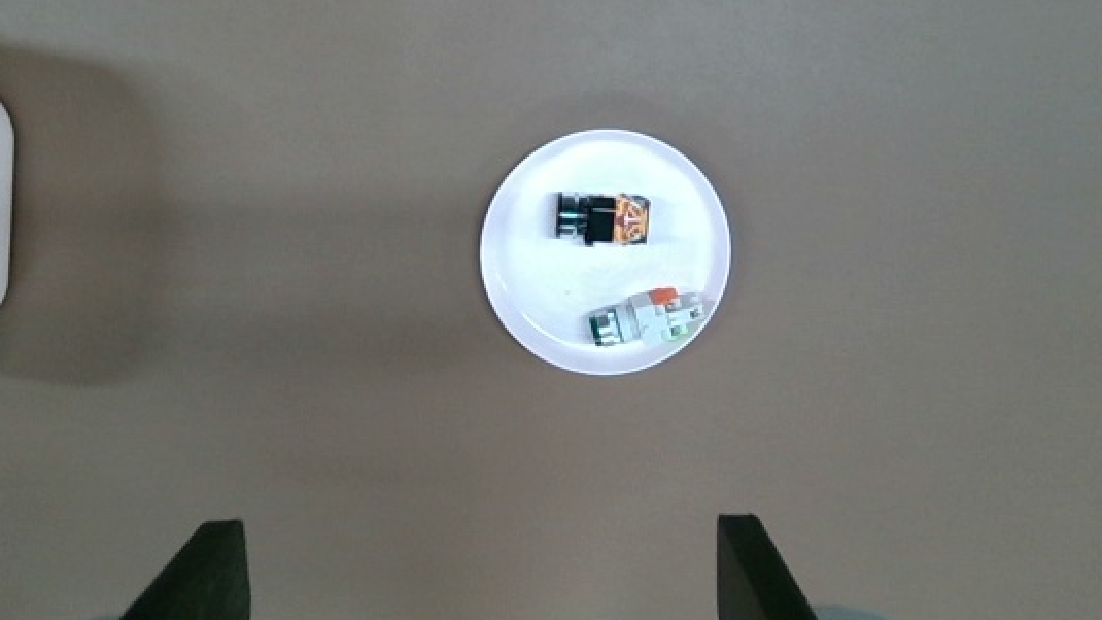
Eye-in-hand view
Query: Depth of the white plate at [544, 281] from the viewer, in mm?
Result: around 609 mm
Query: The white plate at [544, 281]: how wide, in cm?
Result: around 18.6 cm
